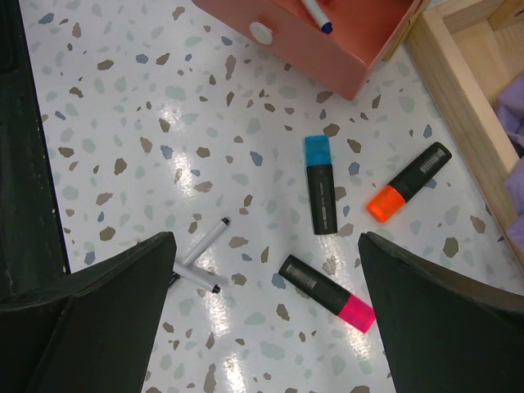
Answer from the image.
### Is the orange highlighter near (424,167) left or right of the robot hand? Answer in a sentence.
Pretty sure it's right.

### What's the approach distance from the fingertips to the orange highlighter near (424,167)? Round it. Tell me briefly.
Around 16 cm to go.

### If the gripper moves 43 cm in the direction it points, is it still short of the blue cap near (317,145), or not? Return a boolean.
False

### How far ahead of your fingertips is the pink highlighter near (324,291), counting only the way the gripper faces? Round it. Tell me briefly.
6 cm from the fingertips.

